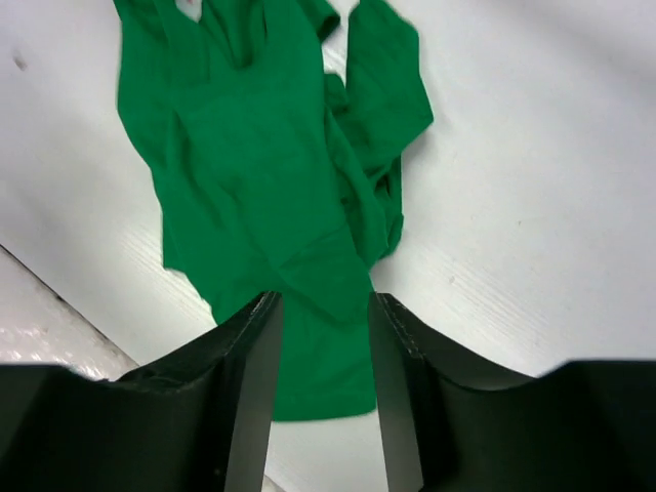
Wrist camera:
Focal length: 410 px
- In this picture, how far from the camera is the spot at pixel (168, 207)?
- 28.5 centimetres
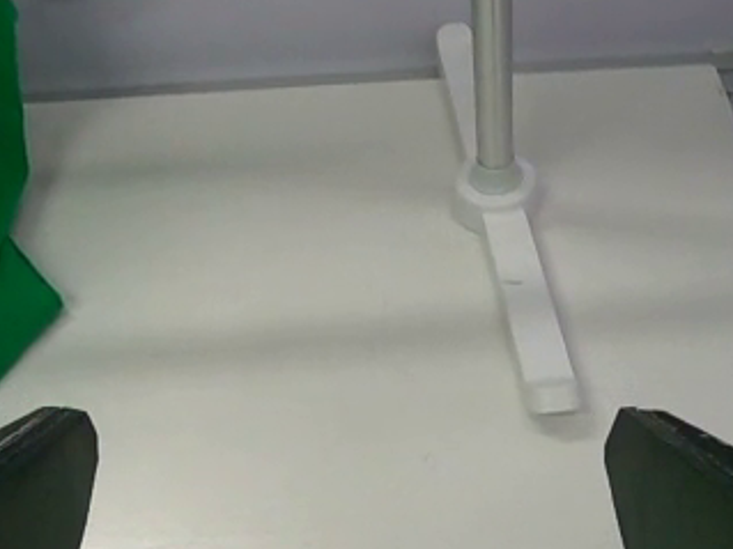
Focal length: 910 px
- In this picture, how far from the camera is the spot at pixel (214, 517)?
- 49.5 centimetres
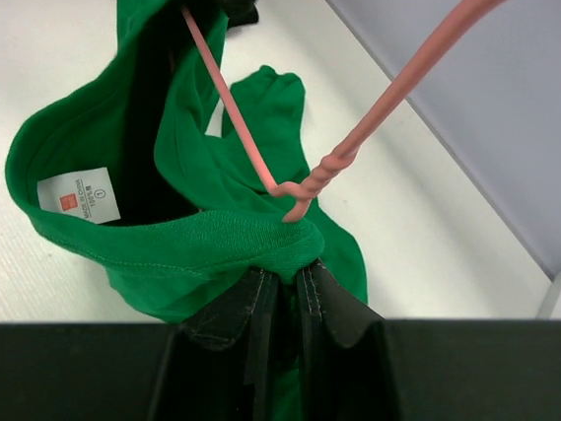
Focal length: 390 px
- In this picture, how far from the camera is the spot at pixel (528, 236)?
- 56.8 centimetres
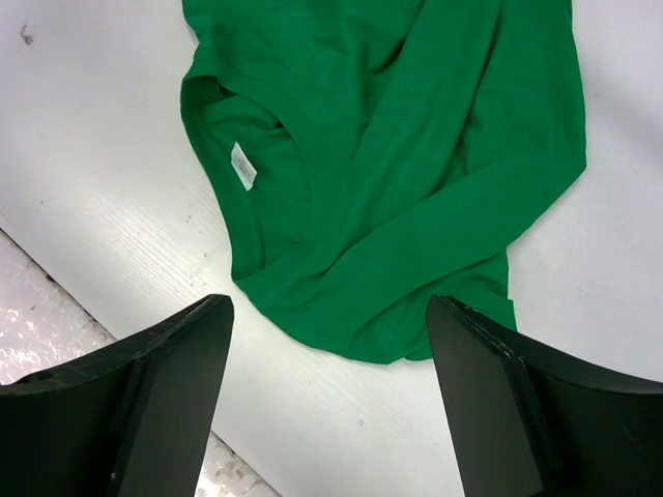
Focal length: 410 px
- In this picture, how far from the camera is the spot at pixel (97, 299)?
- 34.9 centimetres
